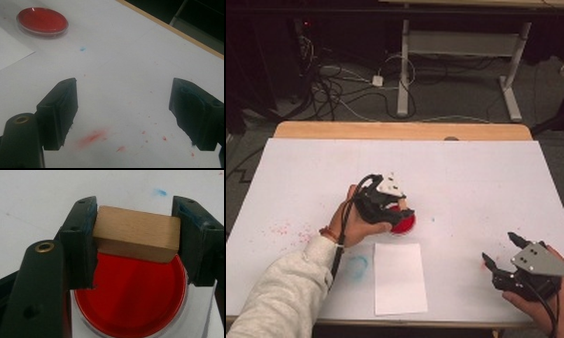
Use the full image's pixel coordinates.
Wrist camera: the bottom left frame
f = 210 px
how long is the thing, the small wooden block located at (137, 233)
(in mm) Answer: 37
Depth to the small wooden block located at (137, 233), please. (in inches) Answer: 3.5
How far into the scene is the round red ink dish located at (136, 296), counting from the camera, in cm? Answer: 13.5
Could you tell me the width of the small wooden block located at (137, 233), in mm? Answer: 21
